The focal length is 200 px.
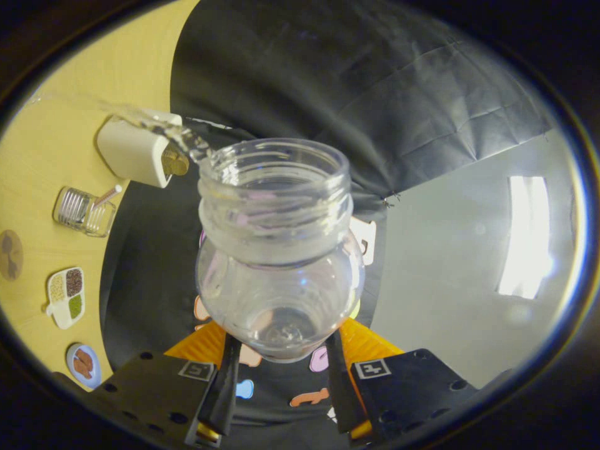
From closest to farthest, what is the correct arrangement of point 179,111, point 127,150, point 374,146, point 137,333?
point 127,150, point 137,333, point 179,111, point 374,146

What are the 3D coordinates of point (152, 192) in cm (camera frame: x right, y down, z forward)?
(-56.0, -14.9, 62.8)

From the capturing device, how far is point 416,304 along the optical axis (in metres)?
1.215

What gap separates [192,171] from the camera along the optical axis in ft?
2.434

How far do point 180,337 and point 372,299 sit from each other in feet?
3.270

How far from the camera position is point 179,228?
65.7cm

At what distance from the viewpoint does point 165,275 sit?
1.914 feet

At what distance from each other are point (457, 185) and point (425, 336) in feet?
4.240

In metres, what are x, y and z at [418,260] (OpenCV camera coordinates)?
(0.865, 0.282, 1.294)

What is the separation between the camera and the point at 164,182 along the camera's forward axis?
0.432m

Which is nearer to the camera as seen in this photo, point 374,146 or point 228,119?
point 228,119

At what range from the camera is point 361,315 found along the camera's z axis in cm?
97.5

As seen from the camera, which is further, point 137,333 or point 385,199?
point 385,199

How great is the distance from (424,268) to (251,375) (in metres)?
1.317

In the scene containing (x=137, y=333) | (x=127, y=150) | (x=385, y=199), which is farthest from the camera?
(x=385, y=199)

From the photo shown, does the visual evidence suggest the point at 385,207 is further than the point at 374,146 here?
Yes

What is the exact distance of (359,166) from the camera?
110.6cm

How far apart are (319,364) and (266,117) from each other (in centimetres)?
132.3

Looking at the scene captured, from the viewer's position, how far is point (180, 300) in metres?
0.582

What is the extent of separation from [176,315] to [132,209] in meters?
0.473

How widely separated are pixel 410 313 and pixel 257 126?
165.9 cm

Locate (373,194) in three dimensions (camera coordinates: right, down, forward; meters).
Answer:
(0.523, -0.254, 1.380)

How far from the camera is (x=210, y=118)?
75.1 centimetres
